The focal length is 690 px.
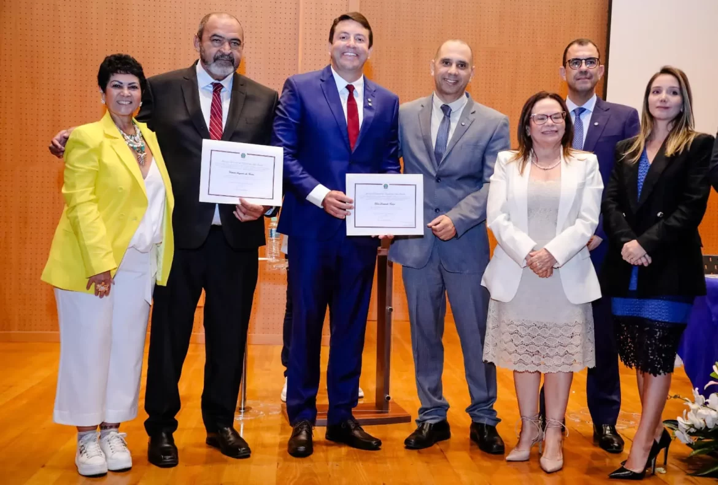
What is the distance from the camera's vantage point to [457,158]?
135 inches

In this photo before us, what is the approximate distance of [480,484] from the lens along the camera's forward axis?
2.97 m

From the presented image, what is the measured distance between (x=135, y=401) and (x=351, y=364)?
3.35 ft

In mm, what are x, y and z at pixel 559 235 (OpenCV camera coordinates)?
(896, -31, 3076)

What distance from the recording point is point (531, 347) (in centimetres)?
314

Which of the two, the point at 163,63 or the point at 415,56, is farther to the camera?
the point at 415,56

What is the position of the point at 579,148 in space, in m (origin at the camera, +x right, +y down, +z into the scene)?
(1.16, -0.49, 3.64)

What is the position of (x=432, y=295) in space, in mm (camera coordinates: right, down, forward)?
(372, 269, 3498)

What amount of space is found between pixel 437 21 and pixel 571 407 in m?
4.53

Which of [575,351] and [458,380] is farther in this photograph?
[458,380]

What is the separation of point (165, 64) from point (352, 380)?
150 inches

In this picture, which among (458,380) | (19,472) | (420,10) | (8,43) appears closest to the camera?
(19,472)

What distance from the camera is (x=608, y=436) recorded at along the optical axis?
3498 millimetres

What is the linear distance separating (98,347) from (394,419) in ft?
5.72

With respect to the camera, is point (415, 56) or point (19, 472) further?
point (415, 56)

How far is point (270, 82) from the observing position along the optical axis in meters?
6.12

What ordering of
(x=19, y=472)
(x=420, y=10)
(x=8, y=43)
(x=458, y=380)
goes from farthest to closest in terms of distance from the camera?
1. (x=420, y=10)
2. (x=8, y=43)
3. (x=458, y=380)
4. (x=19, y=472)

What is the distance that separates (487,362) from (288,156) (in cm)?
140

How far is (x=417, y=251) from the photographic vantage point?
11.4 ft

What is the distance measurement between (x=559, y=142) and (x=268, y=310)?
11.9 feet

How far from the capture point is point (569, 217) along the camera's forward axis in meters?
3.14

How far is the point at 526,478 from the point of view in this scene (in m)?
3.04

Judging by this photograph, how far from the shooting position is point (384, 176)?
3.27m
